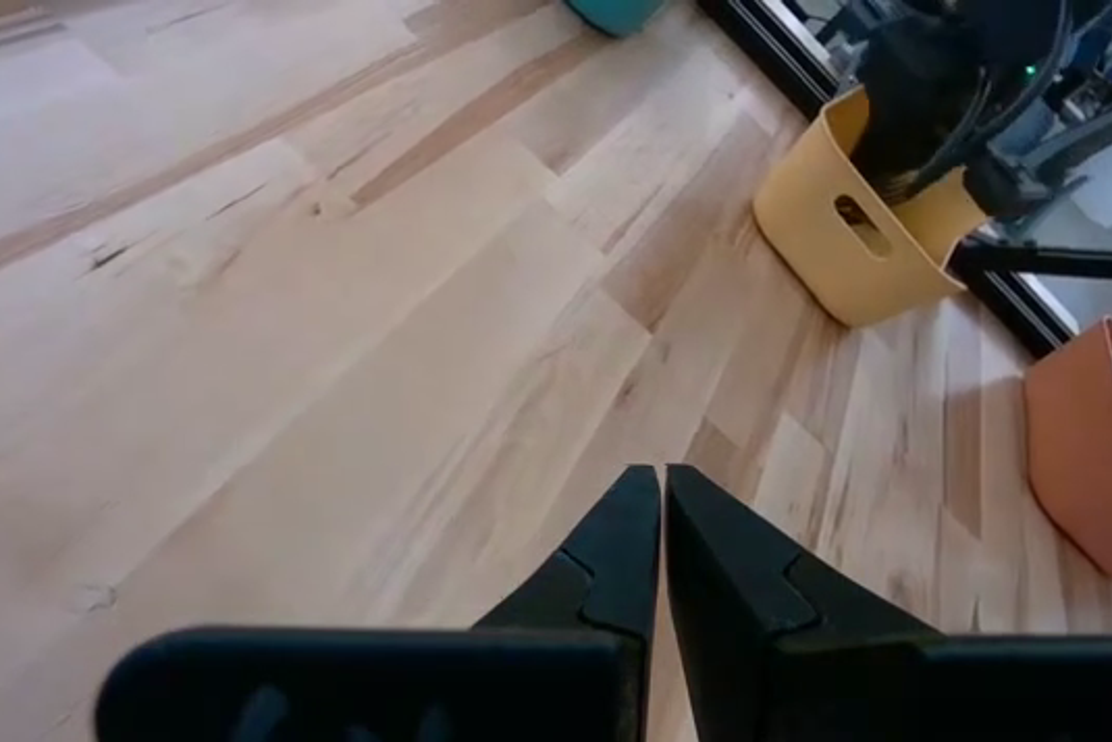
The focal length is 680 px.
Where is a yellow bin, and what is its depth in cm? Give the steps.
Location: (867, 267)
Endpoints: (787, 151), (954, 292)
Size in the image = √((954 - 787)² + (292 - 151)²) = 219 px
Physical size ≈ 13.8 cm
Depth = focal length × physical size / size in the image = 680 × 13.8 / 219 = 42.8 cm
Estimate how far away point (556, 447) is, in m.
0.279
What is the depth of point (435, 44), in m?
0.356
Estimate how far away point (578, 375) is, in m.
0.306
